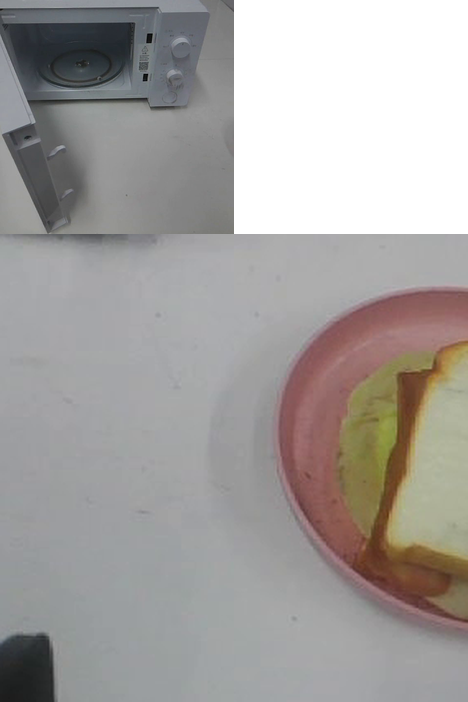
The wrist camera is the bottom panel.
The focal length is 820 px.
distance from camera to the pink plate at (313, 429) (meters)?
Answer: 0.449 m or so.
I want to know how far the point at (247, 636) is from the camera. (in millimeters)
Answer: Approximately 397 mm.
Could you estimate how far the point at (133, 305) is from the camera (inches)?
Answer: 19.9 in, roughly.
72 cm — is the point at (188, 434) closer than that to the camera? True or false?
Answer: true
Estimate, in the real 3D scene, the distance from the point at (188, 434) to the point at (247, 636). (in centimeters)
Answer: Somewhere around 12.1 cm.
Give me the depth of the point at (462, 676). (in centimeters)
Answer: 38.6 cm from the camera.
